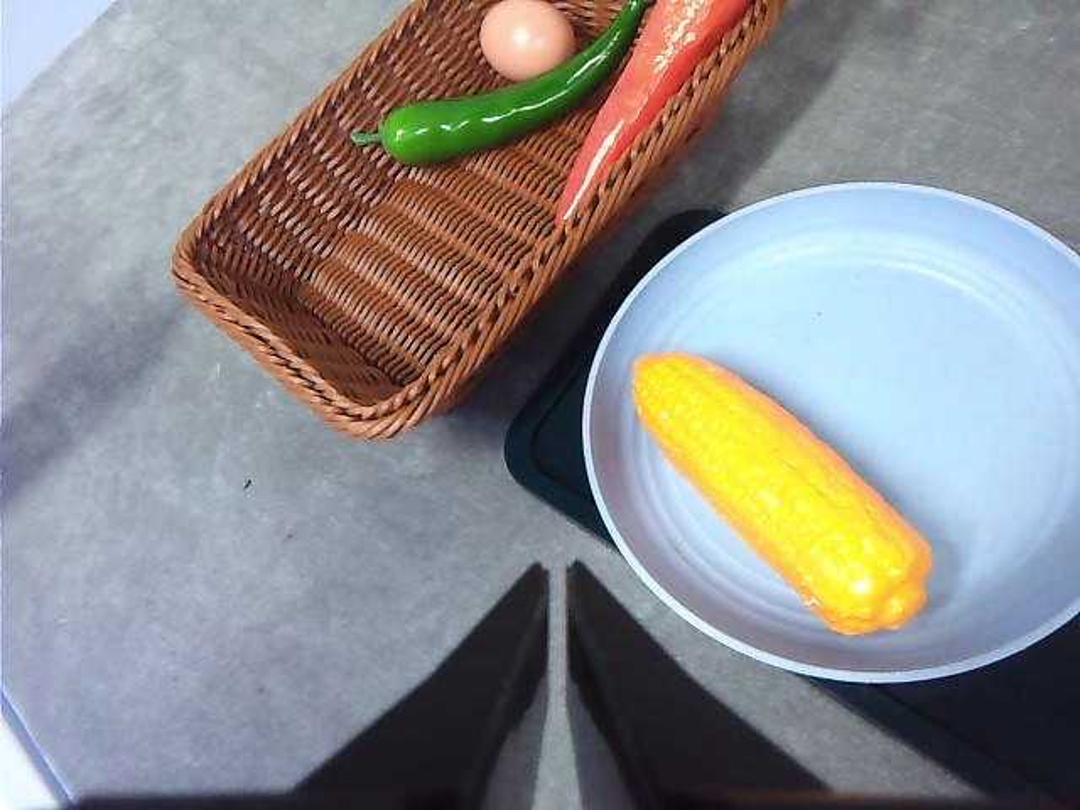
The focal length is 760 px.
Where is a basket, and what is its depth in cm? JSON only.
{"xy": [340, 287], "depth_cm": 41.0}
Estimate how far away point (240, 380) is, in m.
0.421
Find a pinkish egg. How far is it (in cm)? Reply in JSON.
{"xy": [527, 37], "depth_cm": 41.5}
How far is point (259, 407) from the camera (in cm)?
40.8
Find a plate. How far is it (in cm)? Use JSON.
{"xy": [945, 304], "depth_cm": 31.0}
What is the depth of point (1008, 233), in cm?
29.4
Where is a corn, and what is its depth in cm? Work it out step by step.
Location: (785, 490)
Opposite edges: (641, 358), (912, 616)
Apparent size = sqrt((912 - 641)^2 + (616 - 358)^2) = 374 px
Physical size ≈ 13.7 cm
Depth = focal length * physical size / apparent size = 760 * 13.7 / 374 = 27.8 cm
